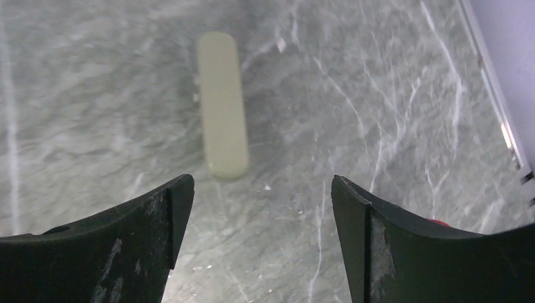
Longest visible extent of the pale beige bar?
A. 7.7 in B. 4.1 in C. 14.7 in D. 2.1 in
B.
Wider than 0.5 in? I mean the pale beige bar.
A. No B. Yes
B.
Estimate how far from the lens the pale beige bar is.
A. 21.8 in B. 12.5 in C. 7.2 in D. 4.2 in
C.
